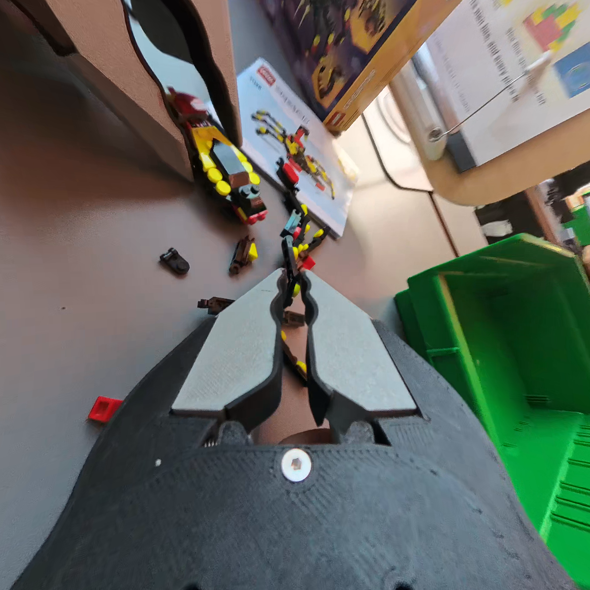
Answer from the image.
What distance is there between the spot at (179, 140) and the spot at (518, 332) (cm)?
I get 47.8 cm.

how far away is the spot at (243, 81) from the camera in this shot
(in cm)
Looks like 19.1 cm.

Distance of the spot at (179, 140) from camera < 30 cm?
Yep

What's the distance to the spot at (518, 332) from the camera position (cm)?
Around 36.7 cm.

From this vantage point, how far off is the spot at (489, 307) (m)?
Estimated at 0.375 m.

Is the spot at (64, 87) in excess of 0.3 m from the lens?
Nope

